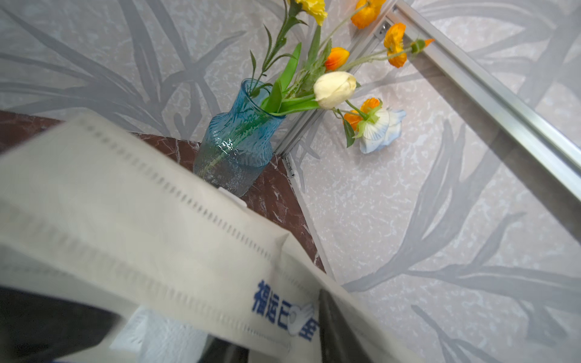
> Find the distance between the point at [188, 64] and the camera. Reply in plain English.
Looks like 37.1 cm.
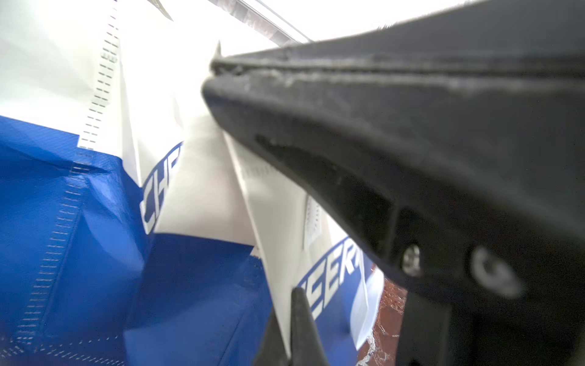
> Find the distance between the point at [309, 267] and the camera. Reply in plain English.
Looks like 10.2 cm.
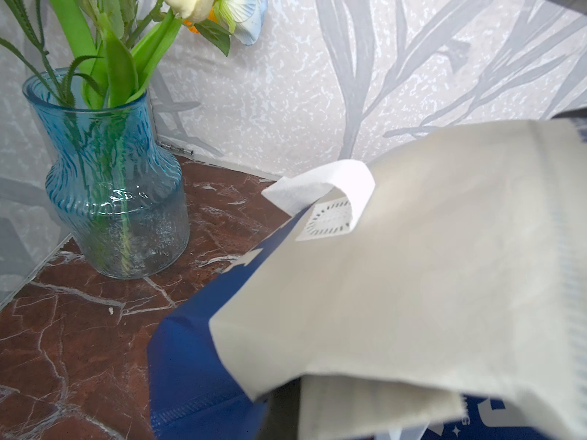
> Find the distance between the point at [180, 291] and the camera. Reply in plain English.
Looks like 31.6 cm.
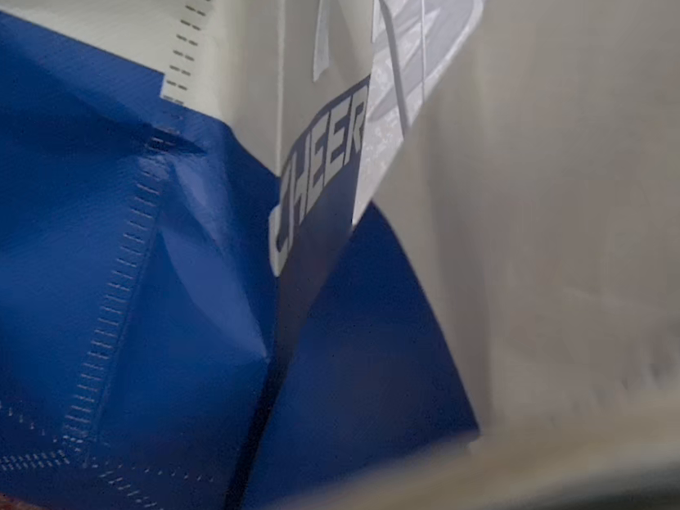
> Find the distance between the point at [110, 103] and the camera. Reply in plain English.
Looks like 17.5 cm.
